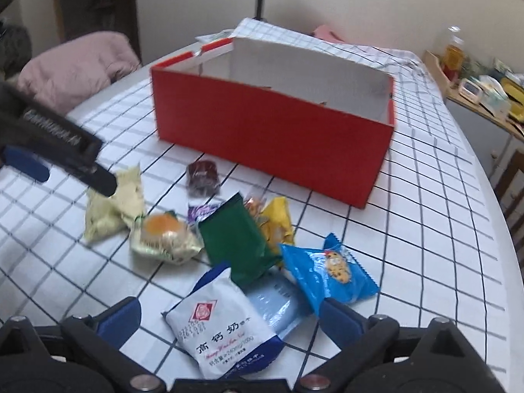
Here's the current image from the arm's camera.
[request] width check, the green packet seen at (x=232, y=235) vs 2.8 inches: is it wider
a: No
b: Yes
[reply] a
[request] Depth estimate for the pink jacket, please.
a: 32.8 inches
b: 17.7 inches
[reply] a
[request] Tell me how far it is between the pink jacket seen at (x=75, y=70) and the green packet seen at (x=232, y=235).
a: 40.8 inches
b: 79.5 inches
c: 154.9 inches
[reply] a
